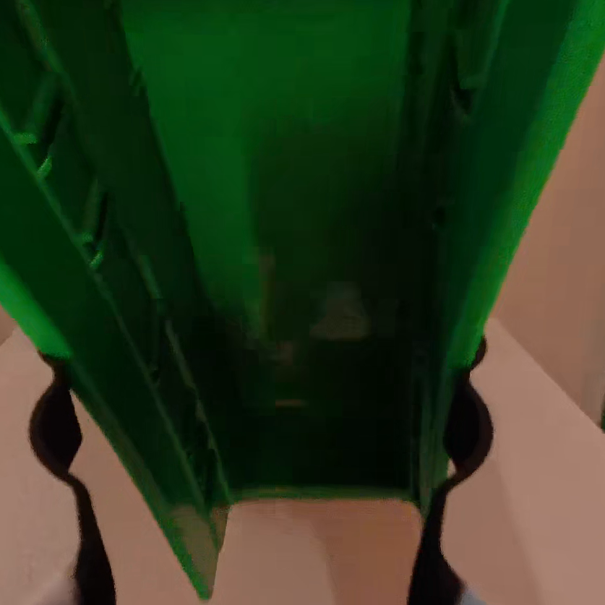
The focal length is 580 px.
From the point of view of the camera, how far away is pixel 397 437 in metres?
0.220

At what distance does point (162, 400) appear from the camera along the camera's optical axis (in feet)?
0.498

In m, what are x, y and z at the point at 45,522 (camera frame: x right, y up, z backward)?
(-0.034, -0.030, -0.072)

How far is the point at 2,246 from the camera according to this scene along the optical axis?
8.9 cm

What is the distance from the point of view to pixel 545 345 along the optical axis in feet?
0.992

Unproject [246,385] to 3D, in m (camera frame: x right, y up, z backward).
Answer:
(-0.024, -0.037, -0.237)

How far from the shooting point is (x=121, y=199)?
0.139 meters

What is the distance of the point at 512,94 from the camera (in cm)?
8.4

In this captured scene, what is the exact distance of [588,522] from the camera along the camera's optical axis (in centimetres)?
7.7

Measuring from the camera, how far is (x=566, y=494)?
0.081 m

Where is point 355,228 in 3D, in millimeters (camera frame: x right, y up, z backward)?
(16, 22, -194)

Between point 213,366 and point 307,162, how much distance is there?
7.6 centimetres

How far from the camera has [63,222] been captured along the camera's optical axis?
0.109m
